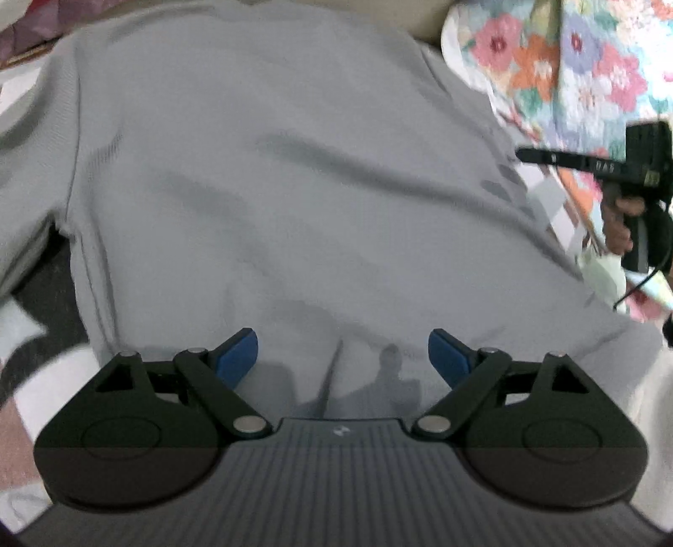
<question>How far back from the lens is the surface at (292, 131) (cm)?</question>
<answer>21.4 cm</answer>
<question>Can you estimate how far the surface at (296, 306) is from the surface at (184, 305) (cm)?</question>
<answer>5.9 cm</answer>
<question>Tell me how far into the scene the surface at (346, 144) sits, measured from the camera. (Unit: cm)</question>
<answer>23.2 cm</answer>
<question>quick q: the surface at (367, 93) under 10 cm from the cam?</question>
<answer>no</answer>
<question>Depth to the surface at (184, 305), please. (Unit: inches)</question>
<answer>5.5 in</answer>
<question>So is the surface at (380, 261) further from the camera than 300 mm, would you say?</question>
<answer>no</answer>
